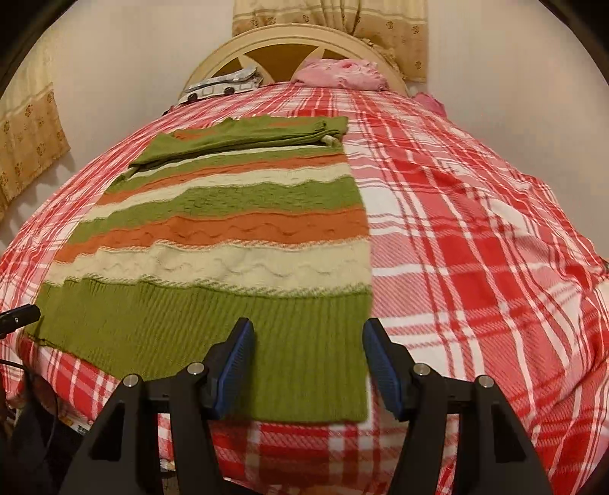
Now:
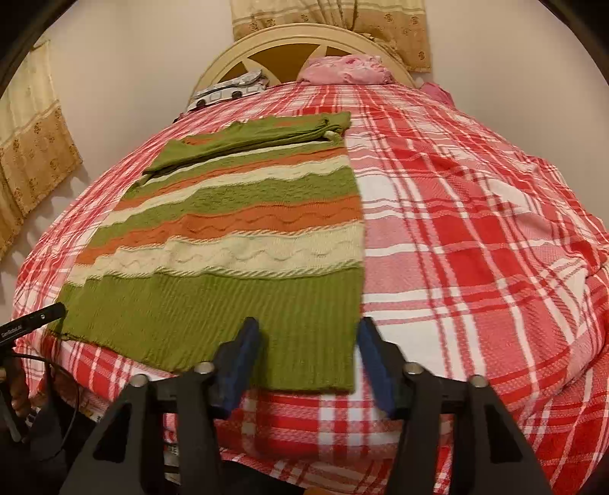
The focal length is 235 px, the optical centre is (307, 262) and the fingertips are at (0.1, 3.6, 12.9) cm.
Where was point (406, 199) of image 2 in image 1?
[411, 215]
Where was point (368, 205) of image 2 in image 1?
[372, 220]
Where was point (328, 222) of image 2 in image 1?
[331, 236]
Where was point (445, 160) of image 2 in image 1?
[445, 176]
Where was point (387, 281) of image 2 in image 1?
[395, 304]
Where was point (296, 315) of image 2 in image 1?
[302, 340]
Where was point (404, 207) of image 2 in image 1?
[409, 224]
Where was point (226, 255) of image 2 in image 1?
[219, 266]
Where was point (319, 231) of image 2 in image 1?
[322, 246]
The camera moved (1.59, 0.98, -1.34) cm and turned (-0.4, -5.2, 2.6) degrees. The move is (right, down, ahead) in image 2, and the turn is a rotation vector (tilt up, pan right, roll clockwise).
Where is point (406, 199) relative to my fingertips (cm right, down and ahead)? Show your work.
Match in image 1: (411, 215)
Lens distortion: small
Corrected for the turn = (411, 215) rotated by (0.4, 5.2, -2.6) degrees = (435, 206)
Shift in x = 435 - 406 = 29 px
Pixels from centre = 435 - 307 = 128 px
Depth = (focal length * move right - pixels from centre * move ahead) / shift = (235 * 1.59 - 128 * (-1.34)) / 29 = (373.65 - (-171.52)) / 29 = 545.17 / 29 = 18.8 cm
Right of the camera: about 8.8 cm
Down from the camera: about -5.5 cm
From the fingertips = (right, down, depth) - fingertips = (8.8, -5.5, 18.8) - (0.1, 3.6, 12.9) = (8.7, -9.1, 5.9) cm
Is that point where the fingertips would close? no
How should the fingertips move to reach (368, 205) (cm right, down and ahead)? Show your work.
Match in image 1: (372, 220)
Lens distortion: small
Corrected for the turn = (372, 220) rotated by (0.4, 5.2, -2.6) degrees = (394, 214)
Shift in x = 394 - 368 = 26 px
Pixels from centre = 394 - 307 = 87 px
Depth = (focal length * move right - pixels from centre * move ahead) / shift = (235 * 1.59 - 87 * (-1.34)) / 26 = (373.65 - (-116.58)) / 26 = 490.23 / 26 = 18.9 cm
Right of the camera: about 5.1 cm
Down from the camera: about -4.8 cm
From the fingertips = (right, down, depth) - fingertips = (5.1, -4.8, 18.9) - (0.1, 3.6, 12.9) = (5.0, -8.4, 6.0) cm
Is that point where the fingertips would close? no
